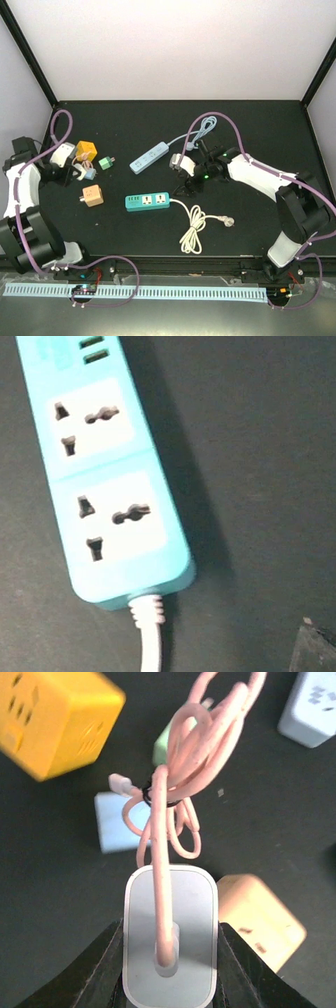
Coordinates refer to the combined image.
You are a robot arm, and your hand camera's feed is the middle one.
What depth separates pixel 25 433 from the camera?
23.6 cm

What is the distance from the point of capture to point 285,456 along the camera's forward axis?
0.708 ft

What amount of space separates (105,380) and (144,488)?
5.8 cm

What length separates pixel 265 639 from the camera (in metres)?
0.192

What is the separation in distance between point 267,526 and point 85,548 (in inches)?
3.25

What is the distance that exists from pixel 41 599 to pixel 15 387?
122 millimetres

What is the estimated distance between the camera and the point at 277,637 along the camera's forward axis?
0.192 m

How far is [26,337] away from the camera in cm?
21.9

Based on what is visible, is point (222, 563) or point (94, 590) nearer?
point (94, 590)

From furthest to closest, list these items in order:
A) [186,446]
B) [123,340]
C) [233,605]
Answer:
[123,340] → [186,446] → [233,605]

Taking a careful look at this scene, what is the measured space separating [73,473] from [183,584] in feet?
0.221

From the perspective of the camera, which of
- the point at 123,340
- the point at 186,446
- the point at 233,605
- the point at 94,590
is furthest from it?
the point at 123,340

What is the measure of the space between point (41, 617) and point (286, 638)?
0.109 meters

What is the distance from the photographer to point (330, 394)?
0.731ft

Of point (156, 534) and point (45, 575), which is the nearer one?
point (156, 534)

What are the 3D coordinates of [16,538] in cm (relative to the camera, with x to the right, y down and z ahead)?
(-7.7, 1.8, 21.8)

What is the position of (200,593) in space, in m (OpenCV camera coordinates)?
(0.014, 0.039, 0.201)

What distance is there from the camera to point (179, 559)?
17.6 centimetres

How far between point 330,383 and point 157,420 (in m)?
0.086

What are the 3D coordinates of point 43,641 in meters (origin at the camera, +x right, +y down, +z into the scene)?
(-0.057, 0.064, 0.201)

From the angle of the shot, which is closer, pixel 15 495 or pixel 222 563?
pixel 222 563

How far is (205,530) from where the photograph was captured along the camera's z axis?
0.686 feet

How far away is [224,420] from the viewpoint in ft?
0.737
